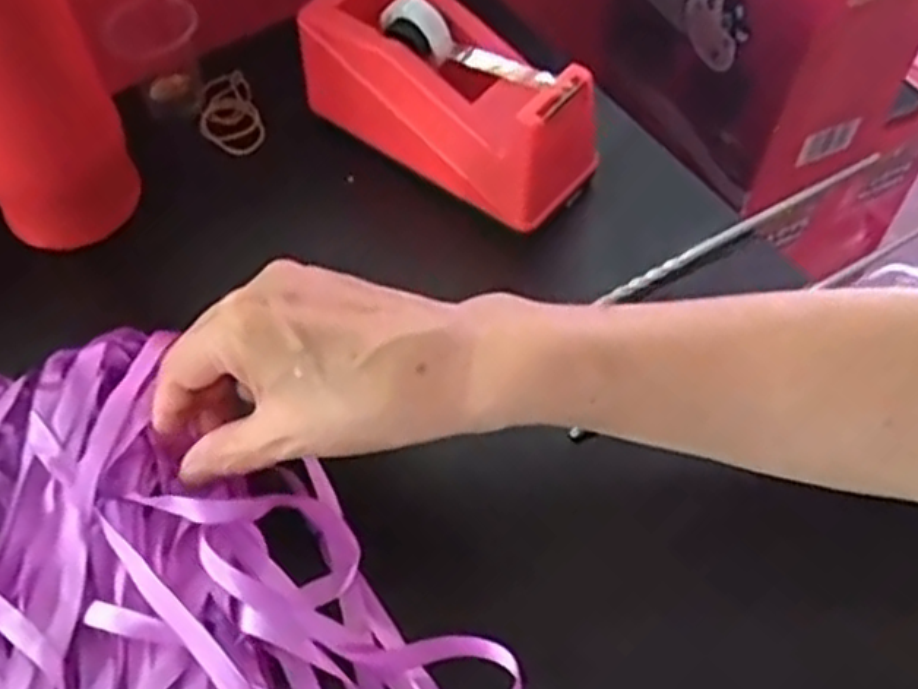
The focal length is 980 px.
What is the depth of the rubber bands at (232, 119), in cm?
54.8
